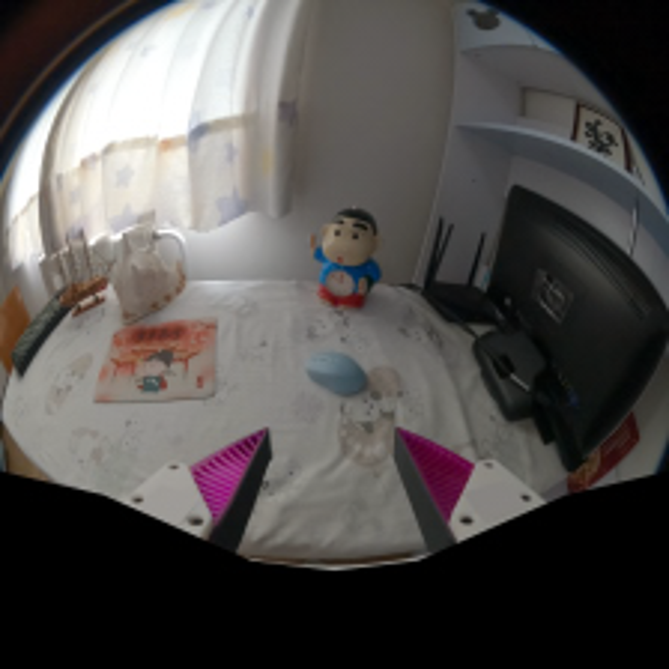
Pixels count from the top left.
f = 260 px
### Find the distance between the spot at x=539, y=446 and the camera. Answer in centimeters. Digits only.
34.6

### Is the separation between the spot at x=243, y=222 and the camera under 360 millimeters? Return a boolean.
False

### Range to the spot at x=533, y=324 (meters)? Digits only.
0.403

